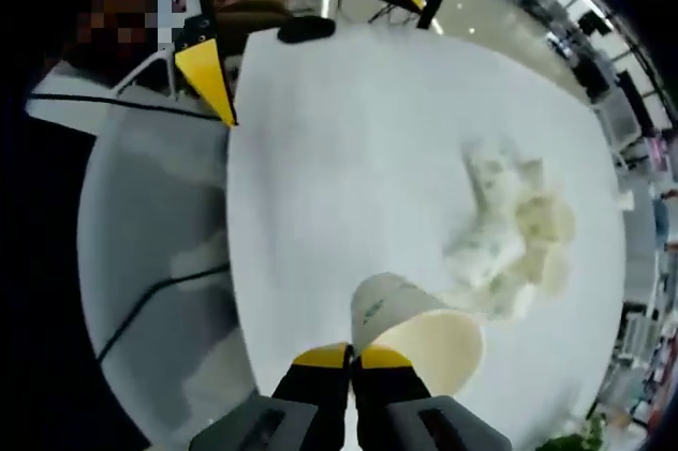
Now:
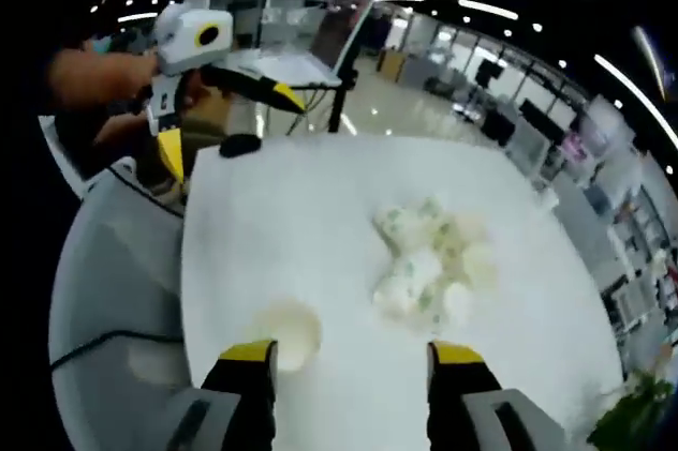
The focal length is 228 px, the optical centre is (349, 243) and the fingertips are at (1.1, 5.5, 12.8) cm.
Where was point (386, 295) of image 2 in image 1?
[461, 264]
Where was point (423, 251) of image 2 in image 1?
[512, 227]
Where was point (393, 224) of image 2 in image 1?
[490, 179]
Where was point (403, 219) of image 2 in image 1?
[503, 177]
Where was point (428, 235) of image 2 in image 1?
[519, 200]
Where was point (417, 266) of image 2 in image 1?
[504, 248]
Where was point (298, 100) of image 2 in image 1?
out of view
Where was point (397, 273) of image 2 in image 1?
[480, 245]
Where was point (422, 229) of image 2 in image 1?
[517, 195]
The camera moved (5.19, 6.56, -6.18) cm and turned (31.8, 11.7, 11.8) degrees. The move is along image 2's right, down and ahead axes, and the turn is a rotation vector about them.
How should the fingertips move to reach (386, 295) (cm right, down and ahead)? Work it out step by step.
Match in image 1: (461, 264)
Lens distortion: small
Without the rotation = (461, 264) rotated by (-31.8, -11.7, -11.8) degrees = (439, 381)
Shift in y = 381 - 295 = 86 px
Pixels from centre = 381 - 243 = 138 px
Depth = (focal length * move down - pixels from centre * move ahead) / shift = (228 * 6.56 - 138 * (-6.18)) / 86 = (1495.68 - (-852.84)) / 86 = 2348.52 / 86 = 27.3 cm
Right of the camera: about 4.6 cm
Down from the camera: about 6.4 cm
Offset = (right, down, depth) - fingertips = (4.6, 6.4, 27.3) - (1.1, 5.5, 12.8) = (3.5, 0.9, 14.5) cm
Is that point where the fingertips would close? no
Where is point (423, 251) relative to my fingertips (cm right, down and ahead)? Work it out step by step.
Match in image 1: (512, 227)
Lens distortion: too large to triangulate
Depth by eye: about 29.6 cm
Right of the camera: about 9.9 cm
Down from the camera: about 1.1 cm
Offset = (right, down, depth) - fingertips = (9.9, 1.1, 29.6) - (1.1, 5.5, 12.8) = (8.8, -4.4, 16.8) cm
Is that point where the fingertips would close? no
